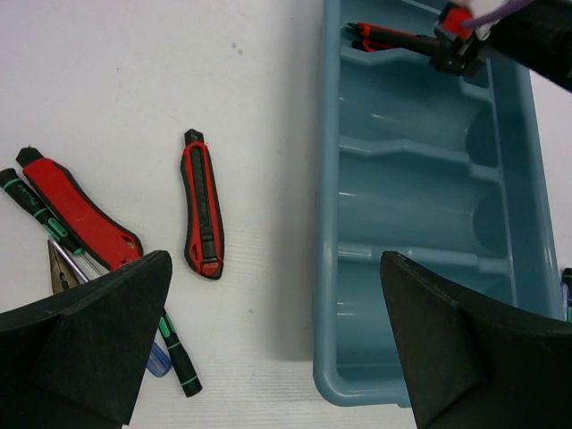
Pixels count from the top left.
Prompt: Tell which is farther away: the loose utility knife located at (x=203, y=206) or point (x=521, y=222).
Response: Point (x=521, y=222).

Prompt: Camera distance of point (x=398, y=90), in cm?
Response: Roughly 45.2 cm.

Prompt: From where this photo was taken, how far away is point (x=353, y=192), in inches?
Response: Roughly 16.5 in.

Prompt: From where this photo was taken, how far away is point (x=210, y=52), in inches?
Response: Roughly 16.3 in.

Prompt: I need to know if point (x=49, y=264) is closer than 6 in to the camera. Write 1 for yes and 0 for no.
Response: 0

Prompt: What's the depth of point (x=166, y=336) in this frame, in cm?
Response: Roughly 32.1 cm.

